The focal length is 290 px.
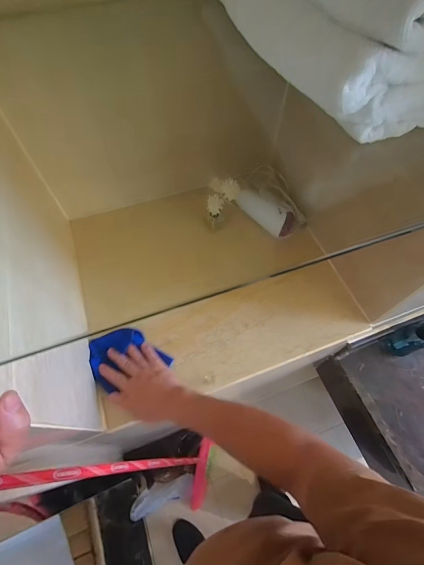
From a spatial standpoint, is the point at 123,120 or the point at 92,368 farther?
the point at 123,120

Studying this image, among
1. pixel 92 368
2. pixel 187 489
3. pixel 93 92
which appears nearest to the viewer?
pixel 92 368

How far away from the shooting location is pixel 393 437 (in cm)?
72.4

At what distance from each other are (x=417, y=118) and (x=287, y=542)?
470mm

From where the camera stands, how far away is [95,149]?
72.9 centimetres

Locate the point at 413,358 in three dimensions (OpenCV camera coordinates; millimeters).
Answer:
(565, 213, 812)

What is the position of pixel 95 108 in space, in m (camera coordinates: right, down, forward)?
(-0.275, -0.414, 0.689)

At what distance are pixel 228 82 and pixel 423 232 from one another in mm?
543

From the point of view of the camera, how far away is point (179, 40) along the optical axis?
25.57 inches

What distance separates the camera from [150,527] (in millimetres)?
1156

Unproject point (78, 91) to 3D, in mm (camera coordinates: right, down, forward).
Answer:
(-303, -433, 657)

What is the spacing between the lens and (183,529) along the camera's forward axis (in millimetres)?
1163

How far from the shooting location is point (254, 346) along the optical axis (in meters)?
0.619

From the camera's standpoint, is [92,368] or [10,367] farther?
[92,368]

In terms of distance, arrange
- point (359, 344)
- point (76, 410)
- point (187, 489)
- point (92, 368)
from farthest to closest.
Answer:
1. point (187, 489)
2. point (359, 344)
3. point (92, 368)
4. point (76, 410)

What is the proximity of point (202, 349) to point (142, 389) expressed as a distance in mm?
149

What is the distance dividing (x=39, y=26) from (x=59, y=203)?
34.9 centimetres

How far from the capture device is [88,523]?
1154 millimetres

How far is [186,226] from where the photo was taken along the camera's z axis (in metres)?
0.810

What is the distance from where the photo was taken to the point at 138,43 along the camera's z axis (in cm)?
64.8

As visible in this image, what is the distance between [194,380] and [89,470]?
0.318 metres

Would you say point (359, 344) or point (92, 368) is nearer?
point (92, 368)

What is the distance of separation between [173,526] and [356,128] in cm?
146.4
